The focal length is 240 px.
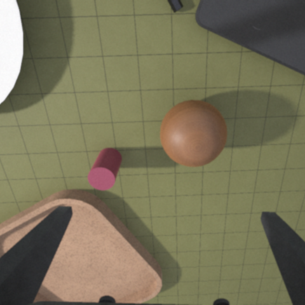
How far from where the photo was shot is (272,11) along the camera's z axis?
0.691ft

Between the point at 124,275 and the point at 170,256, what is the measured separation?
8.1 cm

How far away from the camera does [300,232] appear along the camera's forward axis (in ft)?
1.10

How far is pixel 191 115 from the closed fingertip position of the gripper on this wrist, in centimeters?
10.1

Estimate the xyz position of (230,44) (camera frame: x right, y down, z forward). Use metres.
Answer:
(0.077, -0.106, 0.232)

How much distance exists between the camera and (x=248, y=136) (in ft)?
0.90

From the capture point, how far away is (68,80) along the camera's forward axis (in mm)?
255

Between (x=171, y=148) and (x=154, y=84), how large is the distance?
0.251 feet

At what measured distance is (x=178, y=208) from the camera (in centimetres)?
32.3

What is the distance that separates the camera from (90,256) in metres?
0.36

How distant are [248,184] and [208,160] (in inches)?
4.43

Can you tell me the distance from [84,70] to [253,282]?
40.4 centimetres

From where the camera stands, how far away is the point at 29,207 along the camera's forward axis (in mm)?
331

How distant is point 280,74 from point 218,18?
0.285 feet

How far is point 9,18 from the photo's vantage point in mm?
215

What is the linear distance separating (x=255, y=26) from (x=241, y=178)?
0.17m

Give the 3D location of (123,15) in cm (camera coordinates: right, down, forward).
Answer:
(-2.6, -12.7, 22.6)

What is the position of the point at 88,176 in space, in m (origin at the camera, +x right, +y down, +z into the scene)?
(-0.064, 0.025, 0.251)

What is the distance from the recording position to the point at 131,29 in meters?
0.23
